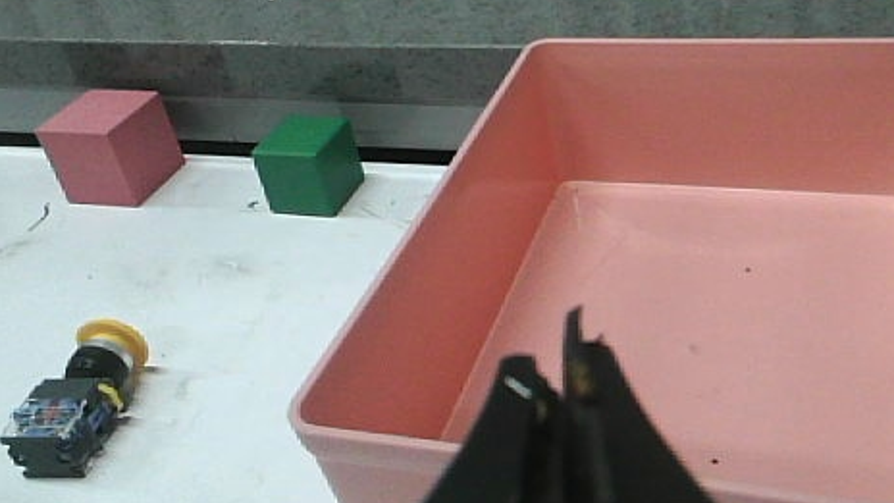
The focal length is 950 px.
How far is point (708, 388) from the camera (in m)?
0.459
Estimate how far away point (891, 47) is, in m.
0.522
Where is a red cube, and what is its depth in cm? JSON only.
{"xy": [112, 147], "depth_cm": 64.6}
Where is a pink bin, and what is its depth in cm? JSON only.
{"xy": [750, 211], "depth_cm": 57.2}
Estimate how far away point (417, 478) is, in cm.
33.4
